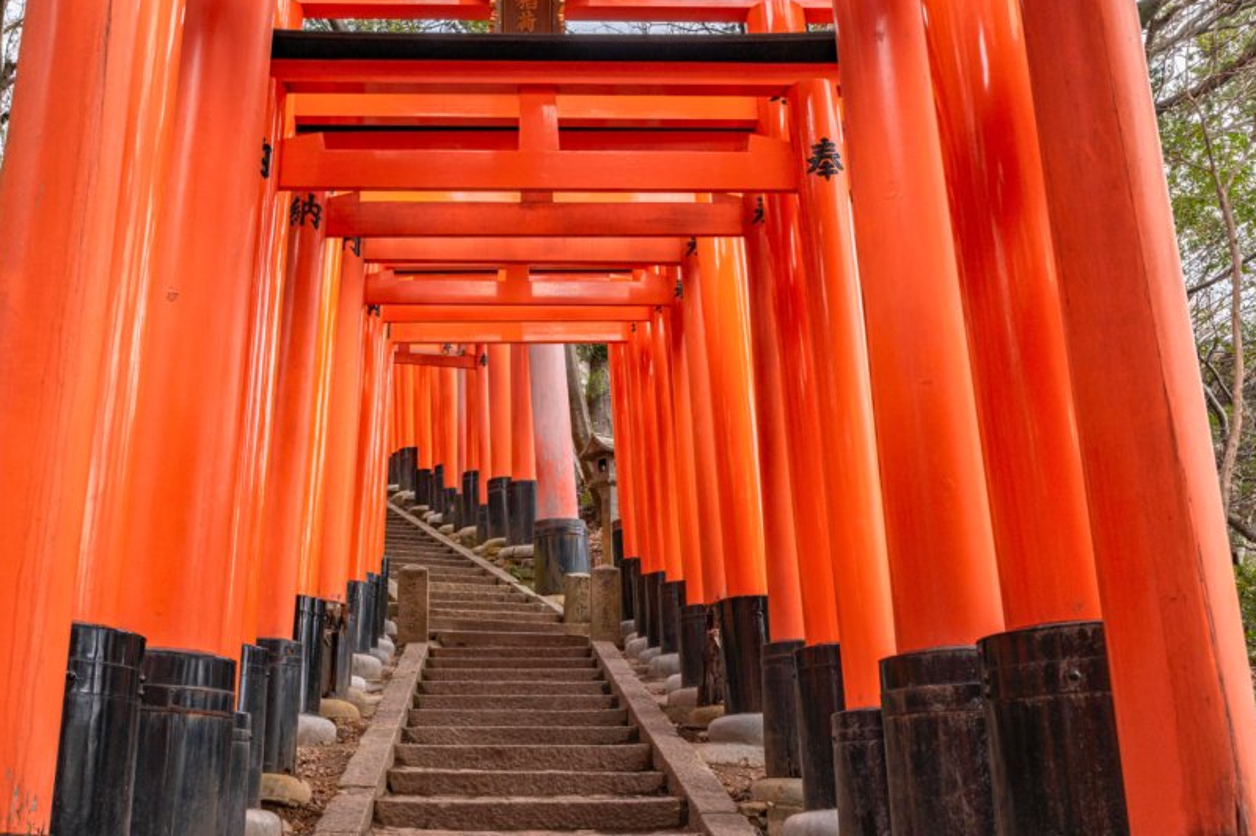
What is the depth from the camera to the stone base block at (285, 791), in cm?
810.9
